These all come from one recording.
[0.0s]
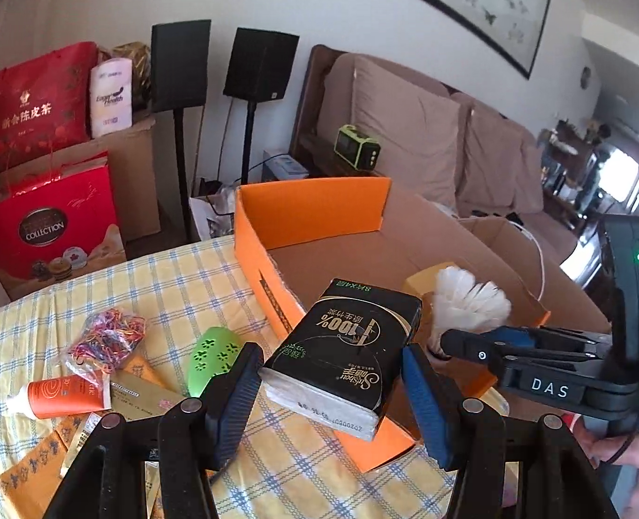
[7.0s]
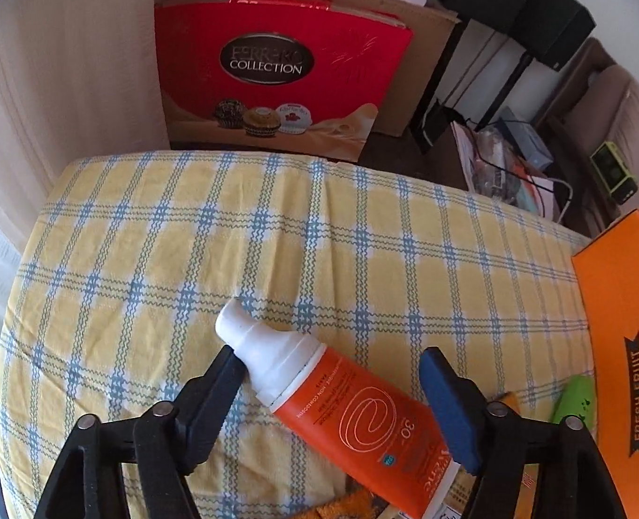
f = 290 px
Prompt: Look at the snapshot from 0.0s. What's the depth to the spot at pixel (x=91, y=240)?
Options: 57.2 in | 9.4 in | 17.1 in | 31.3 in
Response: 17.1 in

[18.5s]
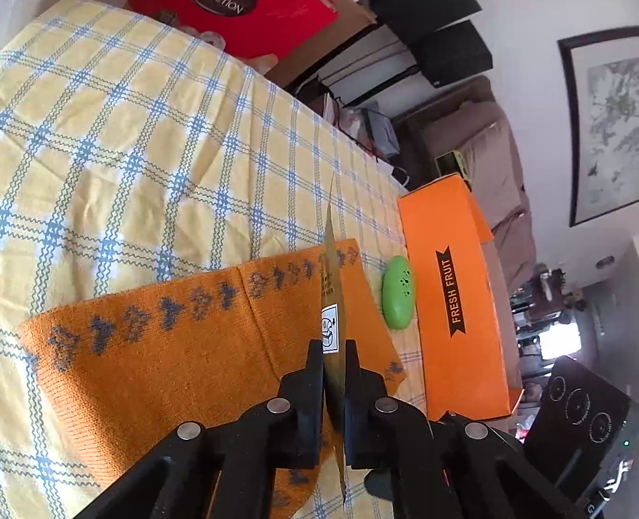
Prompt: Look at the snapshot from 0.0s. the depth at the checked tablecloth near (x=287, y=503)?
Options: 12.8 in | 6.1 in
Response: 6.1 in

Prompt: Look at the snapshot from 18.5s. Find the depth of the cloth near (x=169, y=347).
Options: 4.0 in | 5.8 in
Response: 4.0 in

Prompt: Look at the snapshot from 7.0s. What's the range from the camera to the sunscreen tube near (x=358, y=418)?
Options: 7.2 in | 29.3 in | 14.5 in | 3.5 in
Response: 3.5 in

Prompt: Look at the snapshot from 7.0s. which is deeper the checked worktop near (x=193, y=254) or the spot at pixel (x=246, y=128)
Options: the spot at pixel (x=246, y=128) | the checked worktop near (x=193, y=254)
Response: the spot at pixel (x=246, y=128)

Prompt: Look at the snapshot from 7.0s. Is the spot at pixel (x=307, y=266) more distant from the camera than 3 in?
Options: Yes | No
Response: Yes

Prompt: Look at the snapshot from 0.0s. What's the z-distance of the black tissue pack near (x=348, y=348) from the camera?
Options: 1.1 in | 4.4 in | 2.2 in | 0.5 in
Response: 4.4 in

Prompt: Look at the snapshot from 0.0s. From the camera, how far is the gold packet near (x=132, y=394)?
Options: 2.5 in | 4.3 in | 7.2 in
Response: 7.2 in

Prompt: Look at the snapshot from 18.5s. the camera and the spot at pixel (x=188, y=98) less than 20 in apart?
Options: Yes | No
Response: Yes

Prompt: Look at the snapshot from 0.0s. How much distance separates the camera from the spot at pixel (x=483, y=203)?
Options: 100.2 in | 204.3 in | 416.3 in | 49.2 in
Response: 49.2 in

